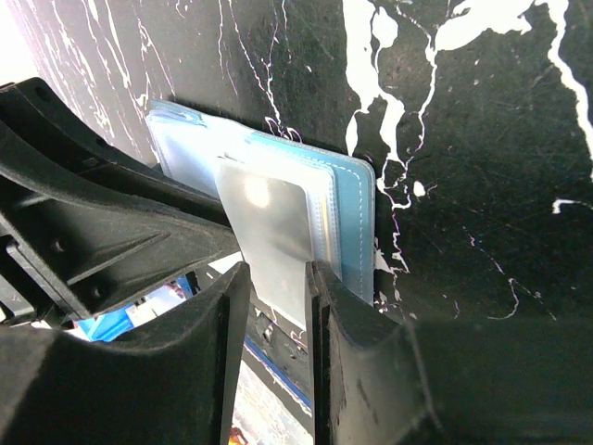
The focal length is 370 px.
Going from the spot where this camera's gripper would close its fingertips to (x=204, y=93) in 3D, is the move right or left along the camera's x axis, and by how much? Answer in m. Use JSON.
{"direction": "left", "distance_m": 0.036}

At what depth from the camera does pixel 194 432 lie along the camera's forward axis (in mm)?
71

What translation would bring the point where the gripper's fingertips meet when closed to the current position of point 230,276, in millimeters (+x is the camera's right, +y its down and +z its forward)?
(-14, 0, -31)

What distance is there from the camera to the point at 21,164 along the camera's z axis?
5.32 inches

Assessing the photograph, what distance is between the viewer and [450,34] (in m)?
0.08

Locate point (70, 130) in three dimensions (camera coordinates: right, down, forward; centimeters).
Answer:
(-10.6, -4.5, 16.9)

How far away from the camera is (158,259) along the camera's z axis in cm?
17.7

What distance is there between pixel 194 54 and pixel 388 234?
118 mm

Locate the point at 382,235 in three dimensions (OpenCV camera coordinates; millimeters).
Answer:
(29, 3, 126)

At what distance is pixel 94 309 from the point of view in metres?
0.17

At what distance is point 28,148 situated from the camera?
0.14 m

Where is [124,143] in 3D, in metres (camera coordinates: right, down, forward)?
(-0.155, -0.074, 0.325)

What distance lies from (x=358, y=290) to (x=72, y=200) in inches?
4.68

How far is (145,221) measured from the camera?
0.535 feet

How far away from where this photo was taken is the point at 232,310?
0.334 ft

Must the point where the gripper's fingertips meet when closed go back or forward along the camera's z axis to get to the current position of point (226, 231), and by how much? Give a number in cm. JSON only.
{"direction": "forward", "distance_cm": 2.8}

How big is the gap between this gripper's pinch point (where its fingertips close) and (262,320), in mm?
135

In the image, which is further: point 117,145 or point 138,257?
point 117,145

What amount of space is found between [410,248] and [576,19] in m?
0.07

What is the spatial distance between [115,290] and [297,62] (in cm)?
13.8

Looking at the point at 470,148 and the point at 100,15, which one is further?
the point at 100,15

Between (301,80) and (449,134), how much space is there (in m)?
0.05

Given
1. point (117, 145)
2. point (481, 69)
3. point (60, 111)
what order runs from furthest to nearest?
point (117, 145) → point (60, 111) → point (481, 69)

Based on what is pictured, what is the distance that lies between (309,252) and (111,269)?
9.9cm

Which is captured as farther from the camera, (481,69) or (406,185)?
(406,185)

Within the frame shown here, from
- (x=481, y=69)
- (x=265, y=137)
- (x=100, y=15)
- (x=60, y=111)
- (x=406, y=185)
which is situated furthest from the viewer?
(x=100, y=15)

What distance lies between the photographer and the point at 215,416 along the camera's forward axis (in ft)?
0.26
